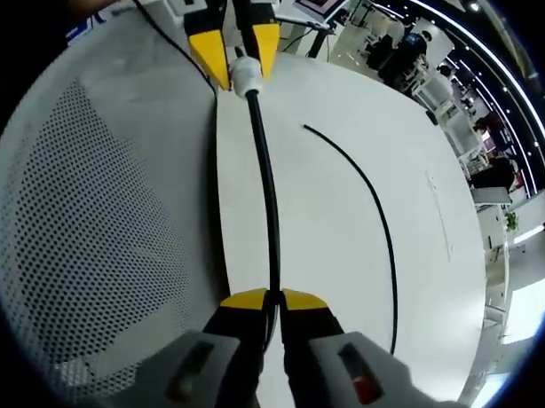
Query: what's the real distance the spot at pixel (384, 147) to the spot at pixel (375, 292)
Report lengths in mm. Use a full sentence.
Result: The direct distance between the spot at pixel (384, 147) and the spot at pixel (375, 292) works out to 340 mm.
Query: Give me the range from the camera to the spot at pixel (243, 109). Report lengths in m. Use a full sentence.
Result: The spot at pixel (243, 109) is at a depth of 0.319 m.
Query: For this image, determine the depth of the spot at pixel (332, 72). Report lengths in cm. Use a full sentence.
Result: The spot at pixel (332, 72) has a depth from the camera of 48.8 cm.
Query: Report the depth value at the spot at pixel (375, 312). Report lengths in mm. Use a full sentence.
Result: Looking through the camera, the spot at pixel (375, 312) is about 239 mm away.
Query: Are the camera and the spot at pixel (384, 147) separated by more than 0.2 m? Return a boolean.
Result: true
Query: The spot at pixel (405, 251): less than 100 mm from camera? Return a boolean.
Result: false
